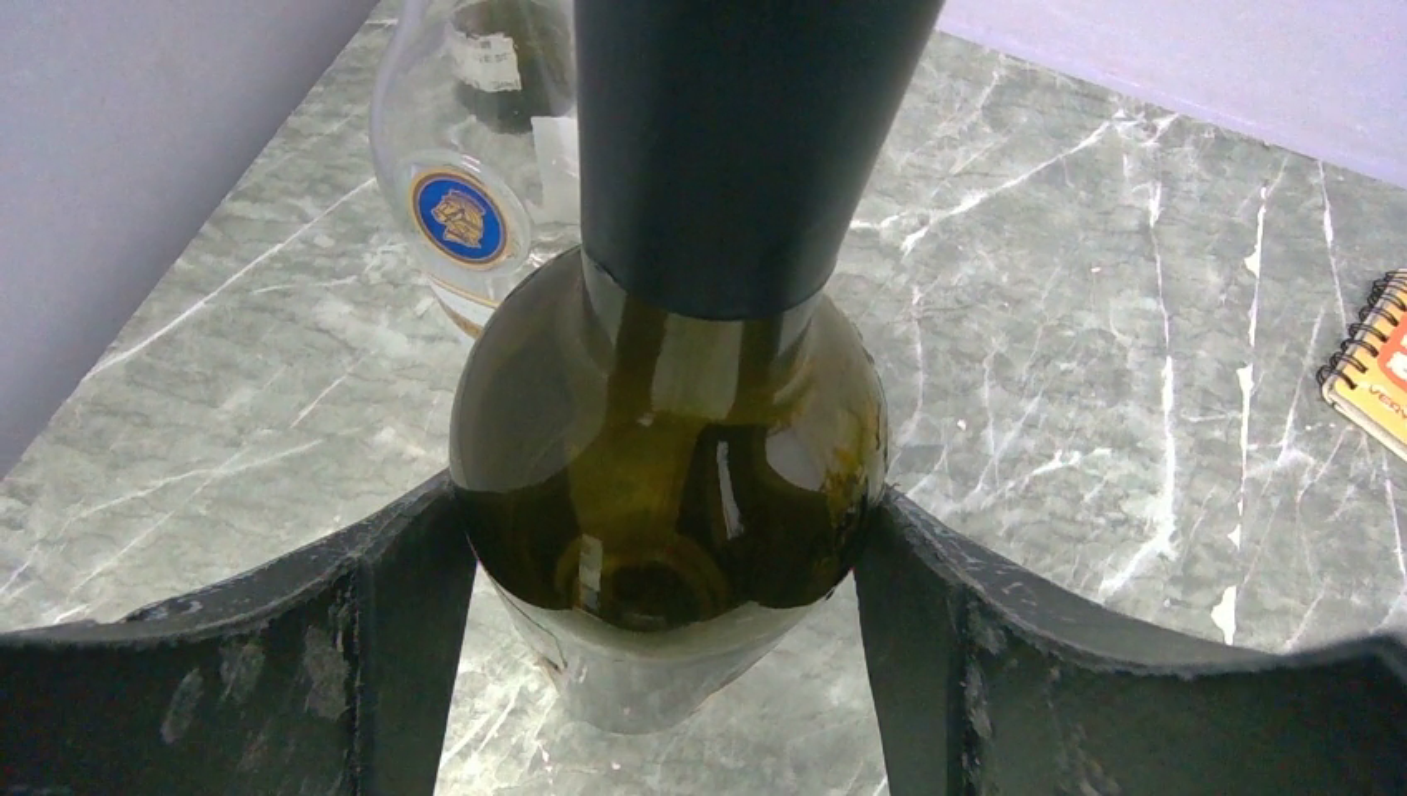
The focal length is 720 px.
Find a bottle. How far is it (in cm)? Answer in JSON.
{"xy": [671, 430], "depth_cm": 9.4}
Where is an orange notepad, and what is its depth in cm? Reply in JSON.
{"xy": [1364, 372], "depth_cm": 34.7}
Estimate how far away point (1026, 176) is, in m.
0.39
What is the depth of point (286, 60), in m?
0.38
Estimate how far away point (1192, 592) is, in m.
0.31
